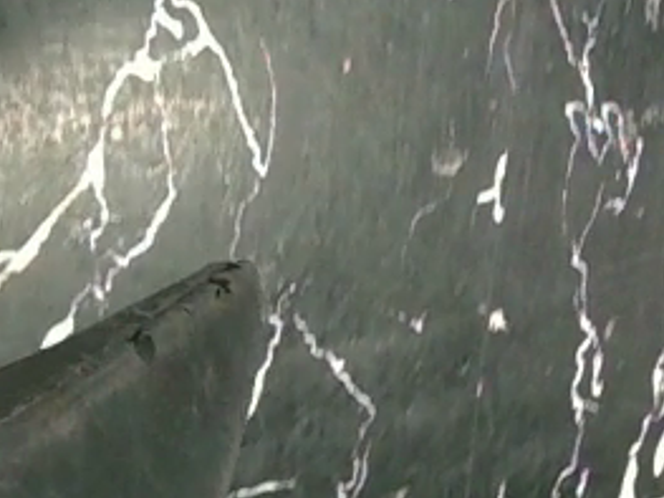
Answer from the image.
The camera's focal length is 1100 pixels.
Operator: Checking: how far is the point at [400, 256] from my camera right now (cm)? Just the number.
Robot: 24
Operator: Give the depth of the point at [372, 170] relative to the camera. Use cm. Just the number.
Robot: 23
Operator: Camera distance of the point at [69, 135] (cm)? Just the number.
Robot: 19
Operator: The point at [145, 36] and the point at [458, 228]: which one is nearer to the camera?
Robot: point at [145, 36]
